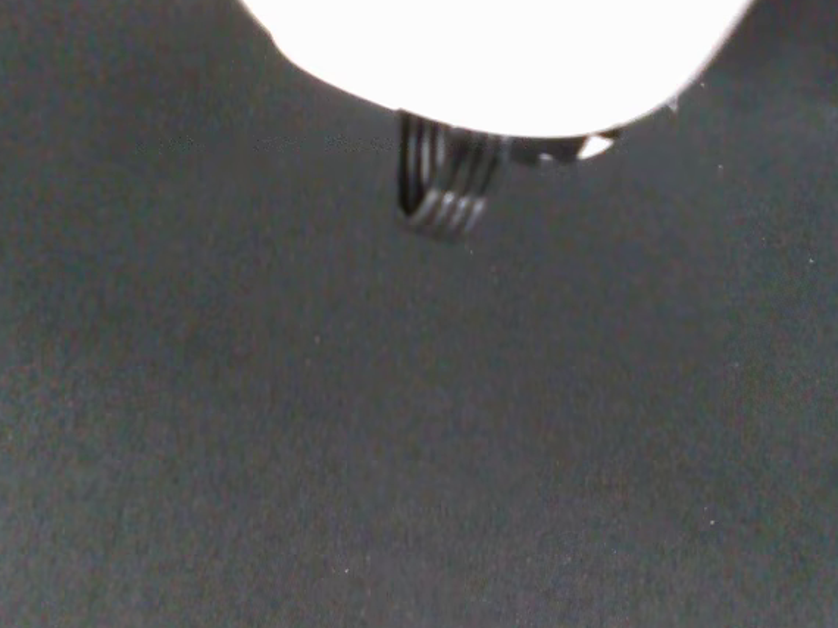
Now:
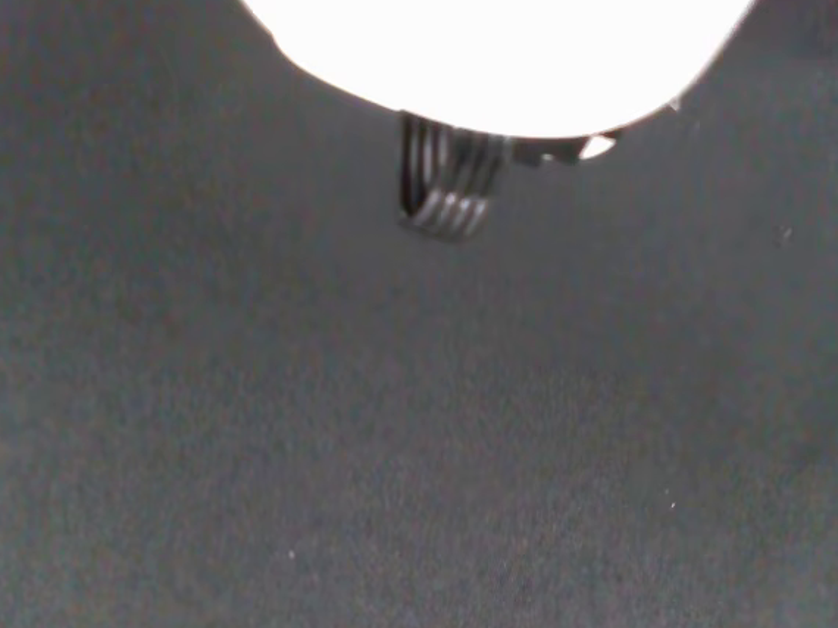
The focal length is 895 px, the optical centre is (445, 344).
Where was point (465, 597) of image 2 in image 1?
[511, 613]
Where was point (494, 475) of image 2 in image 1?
[537, 494]
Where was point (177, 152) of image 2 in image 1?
[239, 198]
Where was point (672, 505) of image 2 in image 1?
[711, 522]
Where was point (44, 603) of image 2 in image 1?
[117, 619]
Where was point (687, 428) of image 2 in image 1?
[722, 446]
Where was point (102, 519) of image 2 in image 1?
[170, 539]
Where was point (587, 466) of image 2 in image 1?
[626, 484]
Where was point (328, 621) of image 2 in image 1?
out of view
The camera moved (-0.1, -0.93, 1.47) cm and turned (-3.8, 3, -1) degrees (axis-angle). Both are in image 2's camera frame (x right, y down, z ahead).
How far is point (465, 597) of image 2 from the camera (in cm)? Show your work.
Same point in image 1: (511, 613)
Lens distortion: small
With the camera's turn undone = (511, 613) rotated by (3.8, -3, 1) degrees = (459, 550)
Parallax in y = 550 - 597 = -47 px
Pixels from centre = 550 - 344 = 206 px
Depth = (focal length * move down - pixels from centre * move ahead) / parallax = (895 * (-0.93) - 206 * 1.47) / (-47) = (-832.35 - 302.82) / (-47) = -1135.17 / (-47) = 24.2 cm
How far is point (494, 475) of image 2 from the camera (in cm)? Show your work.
Same point in image 1: (537, 494)
Lens distortion: small
With the camera's turn undone = (537, 494) rotated by (3.8, -3, 1) degrees = (487, 434)
Parallax in y = 434 - 475 = -41 px
Pixels from centre = 434 - 344 = 90 px
Depth = (focal length * move down - pixels from centre * move ahead) / parallax = (895 * (-0.93) - 90 * 1.47) / (-41) = (-832.35 - 132.3) / (-41) = -964.65 / (-41) = 23.5 cm
